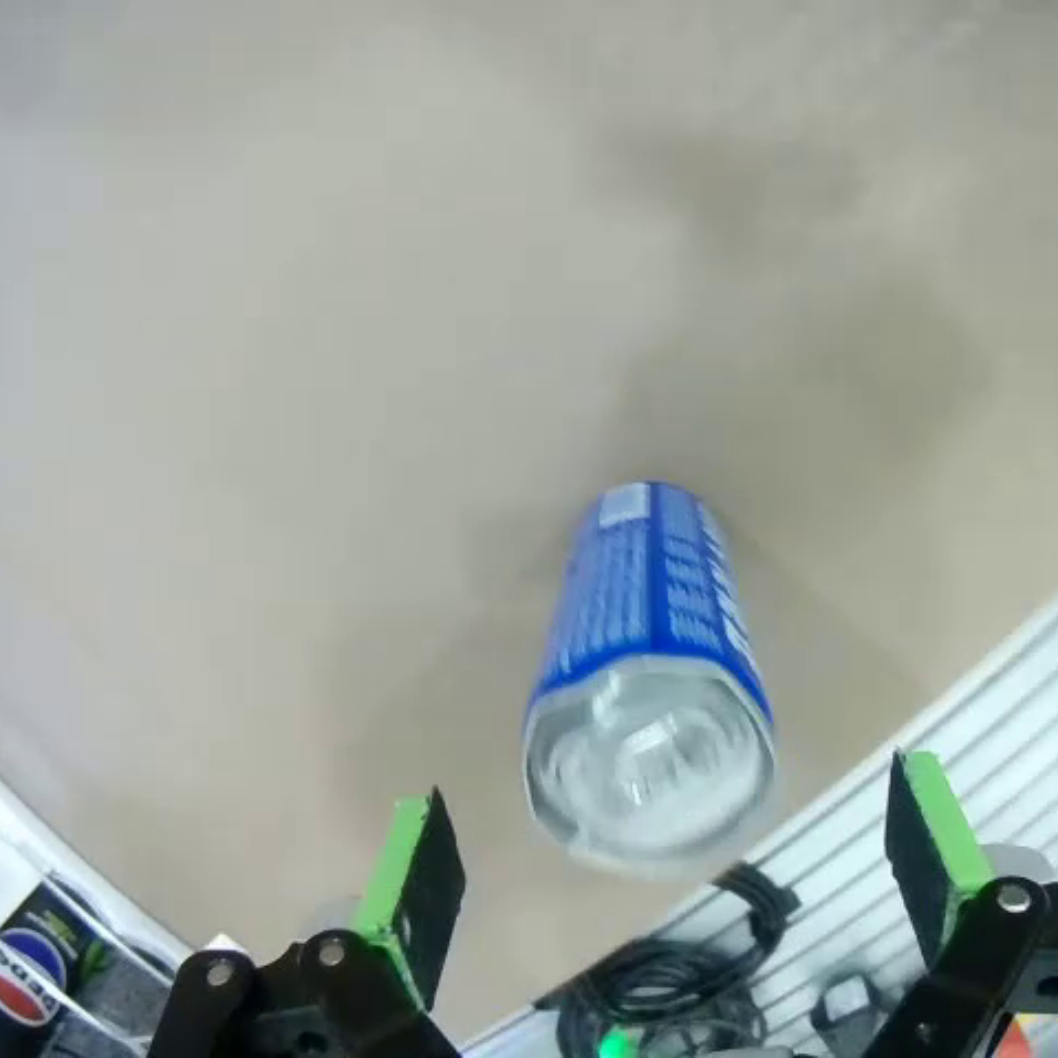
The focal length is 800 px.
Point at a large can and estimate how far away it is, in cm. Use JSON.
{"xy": [649, 728], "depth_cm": 14.6}
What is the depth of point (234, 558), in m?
0.273
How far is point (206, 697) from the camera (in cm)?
29.3
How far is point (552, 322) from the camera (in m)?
0.246
